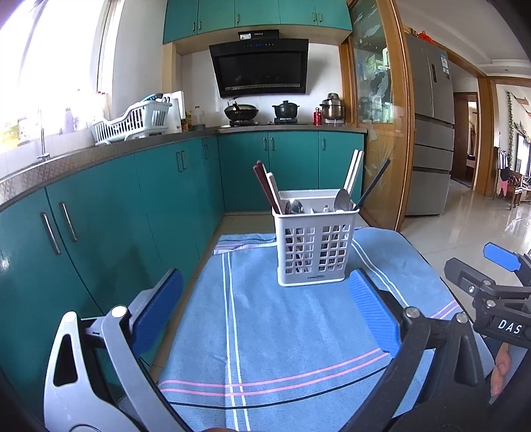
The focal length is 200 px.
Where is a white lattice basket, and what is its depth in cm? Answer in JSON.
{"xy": [312, 242], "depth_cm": 33.9}
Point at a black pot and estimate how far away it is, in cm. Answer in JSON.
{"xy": [286, 110], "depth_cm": 169.8}
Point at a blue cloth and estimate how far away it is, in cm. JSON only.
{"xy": [295, 356], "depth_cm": 23.9}
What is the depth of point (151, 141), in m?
0.659
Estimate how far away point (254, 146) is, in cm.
163.7
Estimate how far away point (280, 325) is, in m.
0.297
